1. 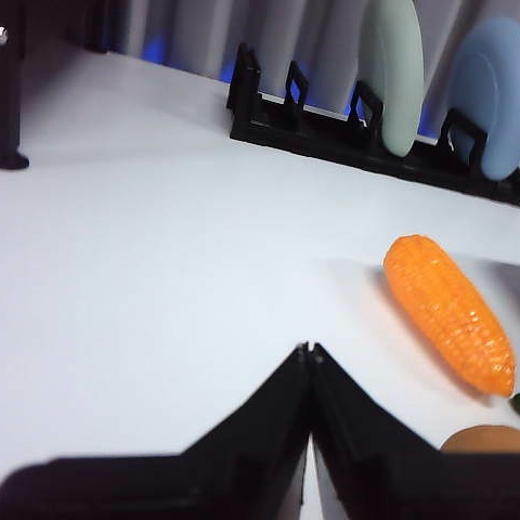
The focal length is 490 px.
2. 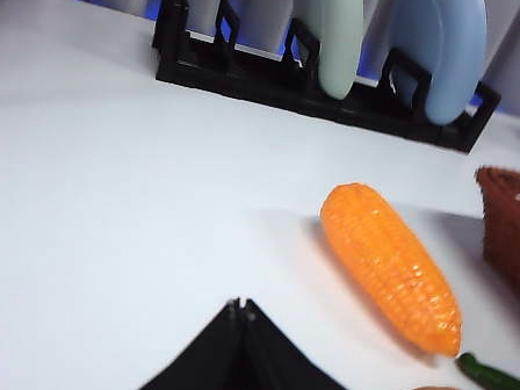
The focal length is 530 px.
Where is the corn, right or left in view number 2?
Right.
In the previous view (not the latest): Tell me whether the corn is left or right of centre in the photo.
Right.
